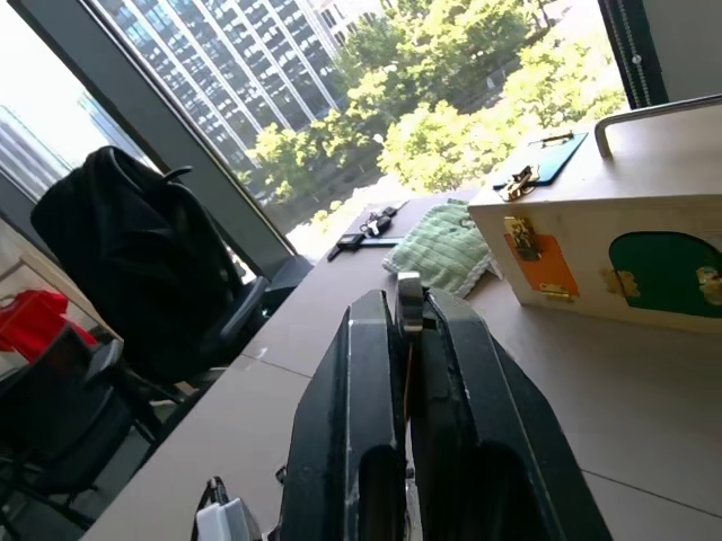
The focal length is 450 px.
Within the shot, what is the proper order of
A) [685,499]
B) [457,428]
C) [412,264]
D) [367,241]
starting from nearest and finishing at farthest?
[457,428], [685,499], [412,264], [367,241]

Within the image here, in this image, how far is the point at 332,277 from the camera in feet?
2.456

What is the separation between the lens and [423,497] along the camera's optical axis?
6.9 cm

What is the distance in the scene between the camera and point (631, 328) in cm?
36.5

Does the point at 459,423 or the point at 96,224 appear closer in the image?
the point at 459,423

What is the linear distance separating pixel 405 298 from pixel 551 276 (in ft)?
1.153

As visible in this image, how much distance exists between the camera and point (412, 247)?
0.590 meters

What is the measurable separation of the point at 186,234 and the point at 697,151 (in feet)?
2.782

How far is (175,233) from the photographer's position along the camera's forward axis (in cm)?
90.7

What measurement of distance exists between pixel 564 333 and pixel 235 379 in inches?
20.31

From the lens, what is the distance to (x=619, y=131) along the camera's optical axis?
34.9 cm

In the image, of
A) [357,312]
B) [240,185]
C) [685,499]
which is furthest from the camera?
[240,185]

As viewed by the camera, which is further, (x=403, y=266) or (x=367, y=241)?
(x=367, y=241)

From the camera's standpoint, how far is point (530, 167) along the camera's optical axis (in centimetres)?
37.7

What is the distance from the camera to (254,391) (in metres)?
0.646

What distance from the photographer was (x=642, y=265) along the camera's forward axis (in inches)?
12.69

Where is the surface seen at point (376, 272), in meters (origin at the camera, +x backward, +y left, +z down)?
(-0.666, -0.031, -0.004)

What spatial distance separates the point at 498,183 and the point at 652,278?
0.459 ft

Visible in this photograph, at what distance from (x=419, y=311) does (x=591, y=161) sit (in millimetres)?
323

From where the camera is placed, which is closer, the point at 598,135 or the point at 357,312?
the point at 357,312

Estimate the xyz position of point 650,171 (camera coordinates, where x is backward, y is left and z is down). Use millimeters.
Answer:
(-299, -197, -69)

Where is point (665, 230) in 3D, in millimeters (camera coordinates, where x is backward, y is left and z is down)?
(-290, -201, -29)
